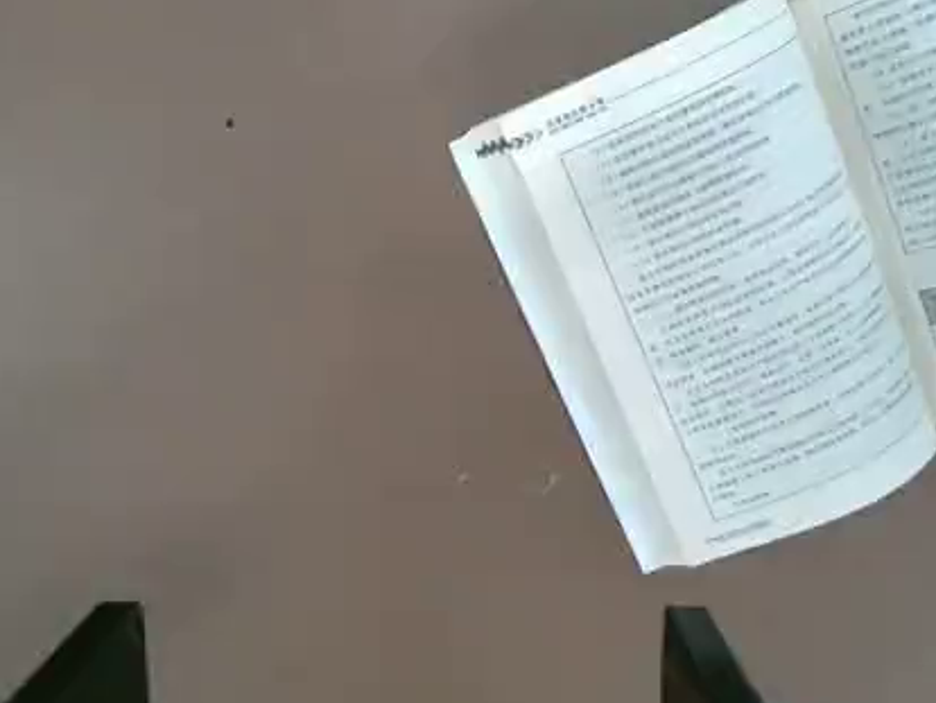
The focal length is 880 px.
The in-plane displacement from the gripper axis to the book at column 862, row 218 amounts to 7.5 inches to the right and 2.8 inches up.
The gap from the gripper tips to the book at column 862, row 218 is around 13.0 inches.
